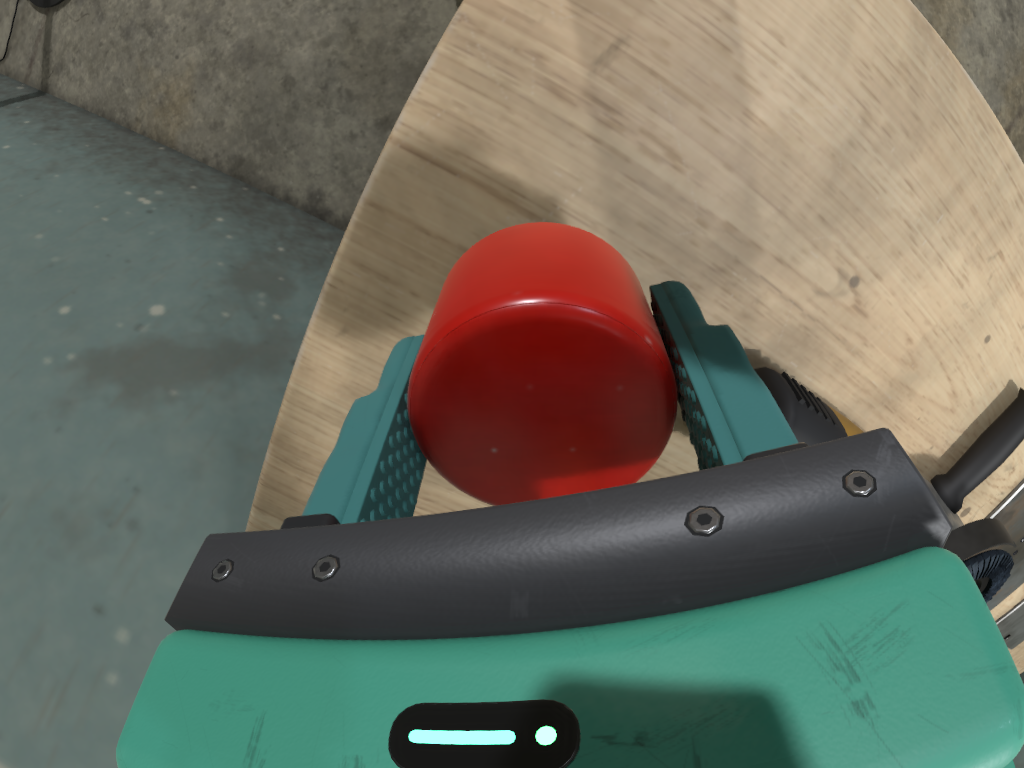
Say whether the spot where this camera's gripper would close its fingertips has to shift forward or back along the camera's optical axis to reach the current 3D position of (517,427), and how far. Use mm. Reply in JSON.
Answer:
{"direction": "back", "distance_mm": 34}

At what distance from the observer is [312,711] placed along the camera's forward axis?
0.047m

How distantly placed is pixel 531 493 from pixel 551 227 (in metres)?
0.071

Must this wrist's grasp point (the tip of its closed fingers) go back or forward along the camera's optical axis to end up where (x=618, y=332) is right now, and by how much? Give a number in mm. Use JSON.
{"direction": "back", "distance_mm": 49}

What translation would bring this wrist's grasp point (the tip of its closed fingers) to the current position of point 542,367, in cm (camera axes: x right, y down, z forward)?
(-0.2, 1.0, -4.4)

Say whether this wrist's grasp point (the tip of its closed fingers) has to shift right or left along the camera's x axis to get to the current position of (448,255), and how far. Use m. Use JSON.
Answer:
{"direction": "left", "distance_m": 0.036}

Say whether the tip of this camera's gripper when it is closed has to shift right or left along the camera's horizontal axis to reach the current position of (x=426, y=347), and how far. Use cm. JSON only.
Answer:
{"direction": "left", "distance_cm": 2.7}

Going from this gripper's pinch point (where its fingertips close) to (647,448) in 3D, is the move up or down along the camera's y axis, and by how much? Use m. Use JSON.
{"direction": "down", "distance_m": 0.029}

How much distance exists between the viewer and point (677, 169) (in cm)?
19.1

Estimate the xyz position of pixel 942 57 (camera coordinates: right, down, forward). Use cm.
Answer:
(19.5, -14.8, 14.3)

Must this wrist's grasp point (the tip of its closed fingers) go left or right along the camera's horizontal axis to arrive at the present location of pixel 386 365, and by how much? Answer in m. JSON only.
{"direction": "left", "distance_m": 0.044}

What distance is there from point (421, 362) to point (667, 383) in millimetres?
54

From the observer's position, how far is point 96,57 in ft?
2.746

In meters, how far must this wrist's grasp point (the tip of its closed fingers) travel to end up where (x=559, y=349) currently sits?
0.047

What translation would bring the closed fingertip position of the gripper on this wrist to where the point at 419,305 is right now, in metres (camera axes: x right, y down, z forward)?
(-0.051, -0.022, 0.081)

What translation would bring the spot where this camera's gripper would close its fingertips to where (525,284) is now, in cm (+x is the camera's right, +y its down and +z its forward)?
(-0.6, -0.7, -4.6)

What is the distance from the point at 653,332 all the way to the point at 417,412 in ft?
0.184

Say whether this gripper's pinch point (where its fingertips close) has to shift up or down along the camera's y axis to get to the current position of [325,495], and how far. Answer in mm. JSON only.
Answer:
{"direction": "down", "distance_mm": 36}

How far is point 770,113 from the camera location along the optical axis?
6.83 inches

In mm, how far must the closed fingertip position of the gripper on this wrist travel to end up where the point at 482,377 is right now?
46
